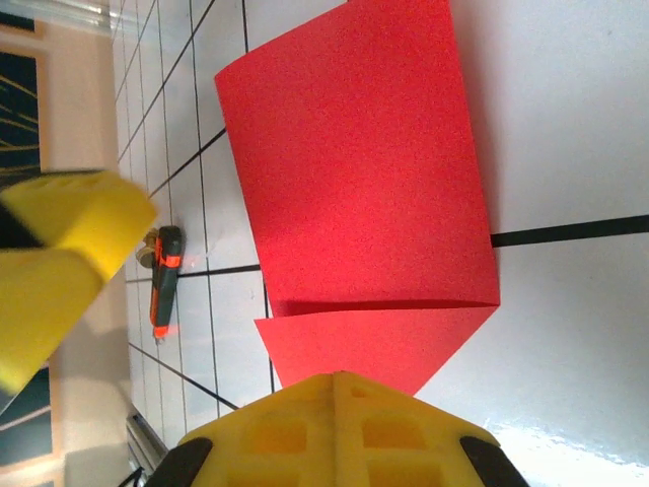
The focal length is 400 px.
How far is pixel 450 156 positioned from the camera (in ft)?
0.406

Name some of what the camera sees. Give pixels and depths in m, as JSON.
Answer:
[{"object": "paper", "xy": [355, 193], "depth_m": 0.144}]

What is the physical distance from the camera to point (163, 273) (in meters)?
0.384

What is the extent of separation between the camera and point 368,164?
13.9 cm

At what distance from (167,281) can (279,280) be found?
0.845 ft

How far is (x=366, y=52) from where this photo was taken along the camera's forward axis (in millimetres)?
132

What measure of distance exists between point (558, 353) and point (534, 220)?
3.6 centimetres

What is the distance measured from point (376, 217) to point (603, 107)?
71 millimetres

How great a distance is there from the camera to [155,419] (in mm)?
519

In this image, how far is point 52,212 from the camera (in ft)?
0.537

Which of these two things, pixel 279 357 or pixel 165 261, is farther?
pixel 165 261

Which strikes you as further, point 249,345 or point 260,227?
point 249,345

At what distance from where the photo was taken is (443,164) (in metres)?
0.125

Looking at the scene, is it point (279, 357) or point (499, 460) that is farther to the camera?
point (279, 357)

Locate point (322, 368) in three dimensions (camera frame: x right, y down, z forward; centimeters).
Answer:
(0.0, 4.9, 16.2)

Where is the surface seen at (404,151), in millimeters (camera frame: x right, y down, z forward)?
(26, -31, 131)

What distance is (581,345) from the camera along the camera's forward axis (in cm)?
10.1
